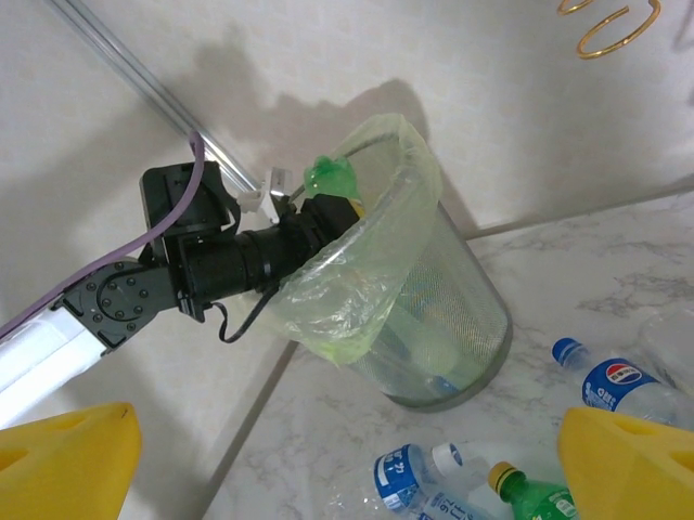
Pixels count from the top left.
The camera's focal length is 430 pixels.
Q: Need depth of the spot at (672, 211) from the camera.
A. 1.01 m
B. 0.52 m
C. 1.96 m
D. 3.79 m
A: B
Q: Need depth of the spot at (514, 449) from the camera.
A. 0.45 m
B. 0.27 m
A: A
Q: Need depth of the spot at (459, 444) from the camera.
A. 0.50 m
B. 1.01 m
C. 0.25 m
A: A
